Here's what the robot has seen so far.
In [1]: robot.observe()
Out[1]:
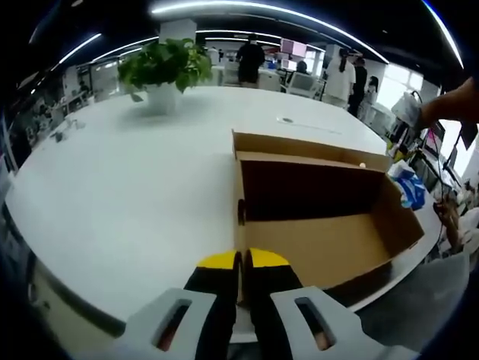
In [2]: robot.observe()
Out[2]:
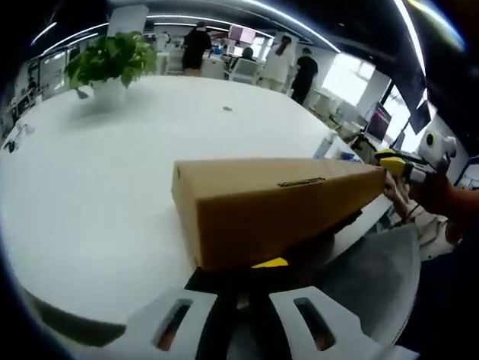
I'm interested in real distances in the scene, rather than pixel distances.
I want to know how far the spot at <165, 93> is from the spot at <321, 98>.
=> about 483.8 cm
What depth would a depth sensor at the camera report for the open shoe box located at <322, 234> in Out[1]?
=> about 20.8 cm
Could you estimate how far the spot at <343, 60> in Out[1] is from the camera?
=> about 162.3 cm
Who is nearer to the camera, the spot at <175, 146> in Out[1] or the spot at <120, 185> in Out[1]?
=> the spot at <120, 185> in Out[1]
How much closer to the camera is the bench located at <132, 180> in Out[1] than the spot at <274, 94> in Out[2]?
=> 78.7 cm
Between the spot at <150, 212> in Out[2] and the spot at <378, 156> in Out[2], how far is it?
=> about 40.5 cm
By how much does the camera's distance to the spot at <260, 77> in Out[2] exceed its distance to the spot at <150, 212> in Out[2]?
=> about 222.9 cm
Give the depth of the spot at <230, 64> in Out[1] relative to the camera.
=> about 255.4 cm
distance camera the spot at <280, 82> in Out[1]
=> about 263.8 cm
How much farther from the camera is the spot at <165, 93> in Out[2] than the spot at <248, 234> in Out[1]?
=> 37.9 cm
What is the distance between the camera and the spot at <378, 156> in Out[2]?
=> about 20.2 cm
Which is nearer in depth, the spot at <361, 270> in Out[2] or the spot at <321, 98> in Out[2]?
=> the spot at <361, 270> in Out[2]
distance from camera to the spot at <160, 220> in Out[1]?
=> about 22.0 cm
